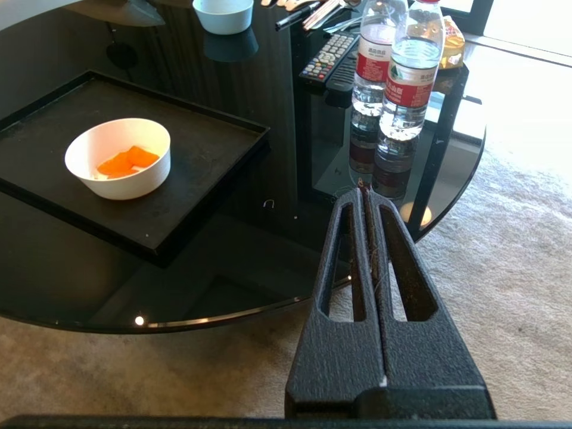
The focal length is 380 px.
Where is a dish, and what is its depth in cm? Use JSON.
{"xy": [118, 158], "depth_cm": 51.2}
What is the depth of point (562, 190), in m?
1.148
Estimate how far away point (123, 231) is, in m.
0.440
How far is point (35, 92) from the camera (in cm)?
62.1
